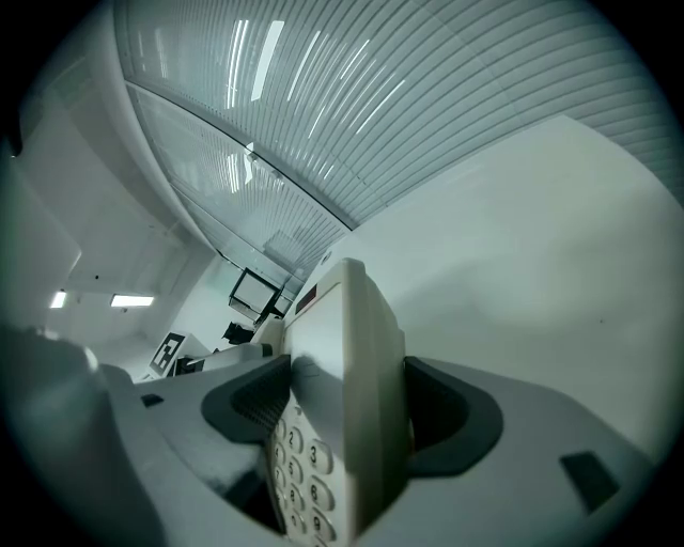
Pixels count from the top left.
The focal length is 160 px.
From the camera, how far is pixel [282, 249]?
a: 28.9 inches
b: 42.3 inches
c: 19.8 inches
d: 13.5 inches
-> b: 42.3 inches
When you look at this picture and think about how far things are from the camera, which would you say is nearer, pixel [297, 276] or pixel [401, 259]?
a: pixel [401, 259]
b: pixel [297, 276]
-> a: pixel [401, 259]
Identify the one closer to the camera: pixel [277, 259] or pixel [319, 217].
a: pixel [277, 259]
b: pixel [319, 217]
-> b: pixel [319, 217]
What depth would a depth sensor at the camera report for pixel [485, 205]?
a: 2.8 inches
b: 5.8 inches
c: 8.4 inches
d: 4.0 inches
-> b: 5.8 inches
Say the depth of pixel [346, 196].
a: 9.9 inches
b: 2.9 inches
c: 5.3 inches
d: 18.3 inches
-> d: 18.3 inches
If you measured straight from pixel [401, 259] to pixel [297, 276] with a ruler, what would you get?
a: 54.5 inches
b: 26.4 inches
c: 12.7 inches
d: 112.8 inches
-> a: 54.5 inches
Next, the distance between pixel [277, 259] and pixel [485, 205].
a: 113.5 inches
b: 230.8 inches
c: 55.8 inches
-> c: 55.8 inches
